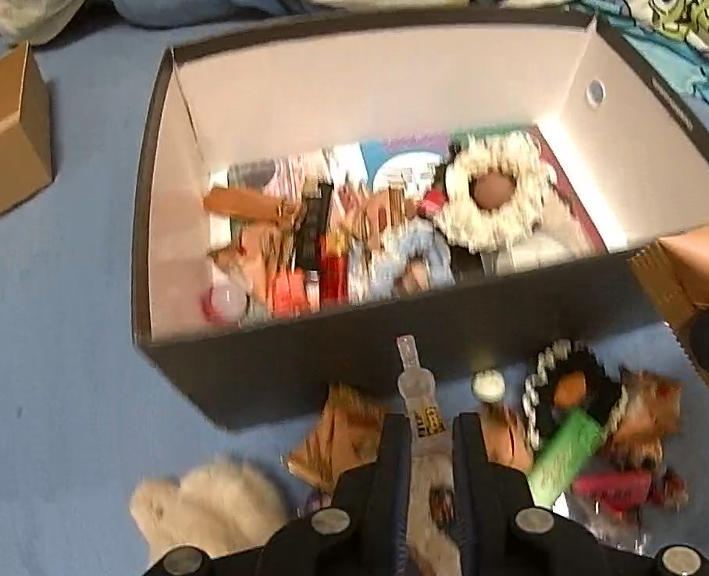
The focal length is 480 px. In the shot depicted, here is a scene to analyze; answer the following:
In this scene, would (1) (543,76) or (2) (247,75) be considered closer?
(2) (247,75)

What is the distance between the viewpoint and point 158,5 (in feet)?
1.47

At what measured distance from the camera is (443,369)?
239 millimetres

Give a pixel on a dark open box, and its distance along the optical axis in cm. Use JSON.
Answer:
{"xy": [318, 344], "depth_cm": 17.8}

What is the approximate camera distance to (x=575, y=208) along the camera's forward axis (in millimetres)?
323

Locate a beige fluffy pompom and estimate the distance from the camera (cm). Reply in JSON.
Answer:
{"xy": [208, 507], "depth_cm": 18.9}

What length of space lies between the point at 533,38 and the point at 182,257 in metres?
0.28

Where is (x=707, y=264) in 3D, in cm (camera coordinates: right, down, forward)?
(7.9, -0.6, 8.7)

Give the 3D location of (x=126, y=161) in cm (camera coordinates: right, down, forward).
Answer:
(-20.0, -10.8, 37.3)

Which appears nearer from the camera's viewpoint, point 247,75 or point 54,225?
point 247,75

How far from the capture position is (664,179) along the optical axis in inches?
10.19

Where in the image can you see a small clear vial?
(415,397)

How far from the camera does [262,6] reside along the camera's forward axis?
465mm

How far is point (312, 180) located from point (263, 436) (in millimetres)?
172

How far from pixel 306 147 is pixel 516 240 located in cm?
17.7

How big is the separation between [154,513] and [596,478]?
236mm

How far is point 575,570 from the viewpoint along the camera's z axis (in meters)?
0.06

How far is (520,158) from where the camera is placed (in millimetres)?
247

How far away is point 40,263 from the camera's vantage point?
0.33 m

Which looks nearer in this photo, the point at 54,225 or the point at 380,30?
the point at 380,30
